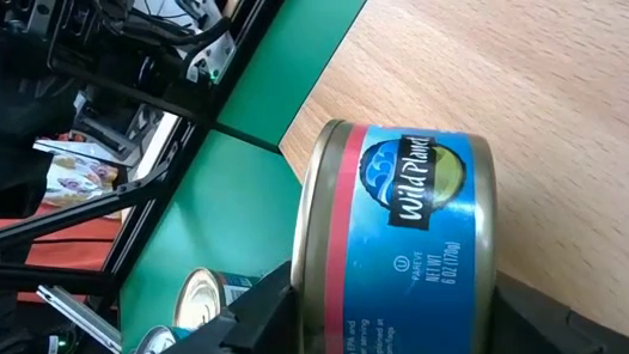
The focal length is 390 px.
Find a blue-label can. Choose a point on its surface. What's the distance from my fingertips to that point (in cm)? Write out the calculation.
Where the fingertips would meet: pixel (379, 279), depth ≈ 10.9 cm
Blue-label can: pixel (397, 275), depth ≈ 8.2 cm
Forward = object depth − fingertip depth = 8.2 − 10.9 = -2.7 cm
Right of the fingertips ≈ 0.1 cm
Down from the fingertips ≈ -0.5 cm
Distance = √(forward² + right² + down²) = √((-2.7)² + 0.1² + (-0.5)²) = 2.7 cm
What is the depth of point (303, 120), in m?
0.25
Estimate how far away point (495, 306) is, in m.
0.08
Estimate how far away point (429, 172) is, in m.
0.09
